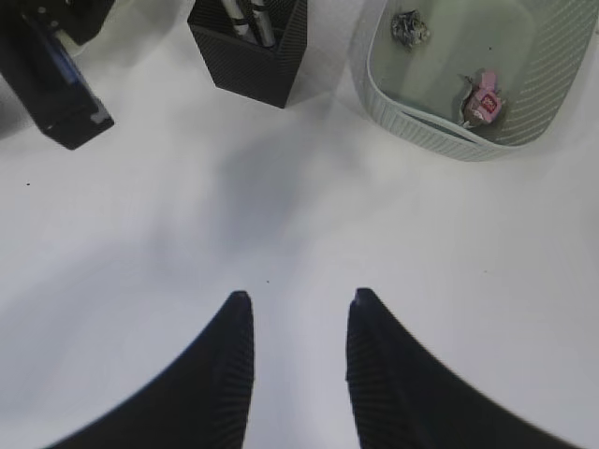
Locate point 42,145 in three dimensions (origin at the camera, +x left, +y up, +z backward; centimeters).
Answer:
(24.6, 5.8, -44.1)

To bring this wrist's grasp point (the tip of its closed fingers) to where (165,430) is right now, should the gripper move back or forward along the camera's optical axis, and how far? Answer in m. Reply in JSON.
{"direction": "back", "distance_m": 0.058}

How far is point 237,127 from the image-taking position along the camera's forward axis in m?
0.441

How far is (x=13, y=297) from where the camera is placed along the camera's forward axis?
41.6cm

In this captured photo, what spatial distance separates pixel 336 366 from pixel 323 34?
1.032 feet

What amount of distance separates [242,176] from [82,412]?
9.74 inches

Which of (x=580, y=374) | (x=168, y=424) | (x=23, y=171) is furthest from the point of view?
(x=23, y=171)

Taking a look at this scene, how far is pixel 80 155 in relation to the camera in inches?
17.27

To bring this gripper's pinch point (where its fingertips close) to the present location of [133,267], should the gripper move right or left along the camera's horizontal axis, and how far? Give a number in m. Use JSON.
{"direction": "left", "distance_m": 0.151}

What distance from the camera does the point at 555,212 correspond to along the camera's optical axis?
0.421m

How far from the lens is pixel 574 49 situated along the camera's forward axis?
0.367 metres

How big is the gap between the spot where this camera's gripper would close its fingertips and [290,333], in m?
0.299

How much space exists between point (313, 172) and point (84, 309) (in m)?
0.240

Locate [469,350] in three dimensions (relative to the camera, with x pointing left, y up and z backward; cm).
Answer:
(-14.6, -12.5, -40.1)

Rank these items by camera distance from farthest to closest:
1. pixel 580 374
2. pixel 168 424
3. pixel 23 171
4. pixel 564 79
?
pixel 23 171
pixel 580 374
pixel 564 79
pixel 168 424

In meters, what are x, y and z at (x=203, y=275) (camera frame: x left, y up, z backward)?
(0.088, -0.063, -0.417)

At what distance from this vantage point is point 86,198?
43.1 cm

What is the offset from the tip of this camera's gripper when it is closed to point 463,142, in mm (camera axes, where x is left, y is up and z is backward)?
(-126, 74, -233)

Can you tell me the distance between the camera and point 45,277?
1.375 ft

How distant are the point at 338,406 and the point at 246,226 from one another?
176 mm

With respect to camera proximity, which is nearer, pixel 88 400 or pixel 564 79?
pixel 564 79

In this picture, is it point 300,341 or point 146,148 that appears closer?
point 300,341

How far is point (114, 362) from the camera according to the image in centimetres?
40.5

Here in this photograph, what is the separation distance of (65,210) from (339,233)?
0.254 m

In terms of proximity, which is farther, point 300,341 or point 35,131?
point 35,131

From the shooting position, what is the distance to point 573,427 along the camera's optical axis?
0.389 metres

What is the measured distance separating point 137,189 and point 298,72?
0.625 ft
